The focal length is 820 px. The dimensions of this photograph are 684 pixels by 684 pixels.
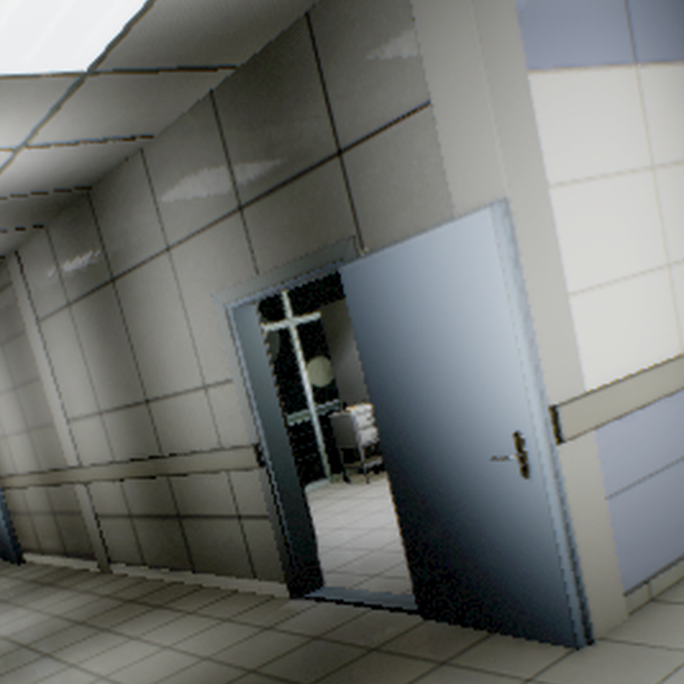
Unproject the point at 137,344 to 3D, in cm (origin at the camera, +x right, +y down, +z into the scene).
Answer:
(-166, 4, 659)

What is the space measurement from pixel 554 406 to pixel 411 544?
119 cm

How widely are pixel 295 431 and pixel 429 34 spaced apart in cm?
642

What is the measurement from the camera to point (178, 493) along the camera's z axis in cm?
660

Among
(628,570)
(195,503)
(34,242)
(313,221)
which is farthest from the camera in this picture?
(34,242)

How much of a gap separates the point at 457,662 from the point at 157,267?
3.60 metres

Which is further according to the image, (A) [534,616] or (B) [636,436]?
(B) [636,436]

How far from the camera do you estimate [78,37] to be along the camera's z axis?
3.97m

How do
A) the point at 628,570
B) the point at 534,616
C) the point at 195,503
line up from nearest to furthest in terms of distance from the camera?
the point at 534,616 → the point at 628,570 → the point at 195,503

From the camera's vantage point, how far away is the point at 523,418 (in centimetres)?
383

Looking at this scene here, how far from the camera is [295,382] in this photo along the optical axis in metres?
10.1

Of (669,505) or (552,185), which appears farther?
(669,505)

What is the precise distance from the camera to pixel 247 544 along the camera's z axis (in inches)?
236

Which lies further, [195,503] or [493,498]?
[195,503]

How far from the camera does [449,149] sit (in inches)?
162

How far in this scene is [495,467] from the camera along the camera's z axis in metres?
4.00

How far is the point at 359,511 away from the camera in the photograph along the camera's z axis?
8135 millimetres

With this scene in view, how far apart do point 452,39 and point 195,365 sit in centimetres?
289

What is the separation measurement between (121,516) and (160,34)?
15.1ft

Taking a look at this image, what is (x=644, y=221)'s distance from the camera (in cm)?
468

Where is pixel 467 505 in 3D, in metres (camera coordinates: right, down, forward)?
(0.62, 0.85, 4.19)

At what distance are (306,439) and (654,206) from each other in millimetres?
5971

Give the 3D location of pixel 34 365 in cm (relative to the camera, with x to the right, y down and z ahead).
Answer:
(-316, 24, 820)
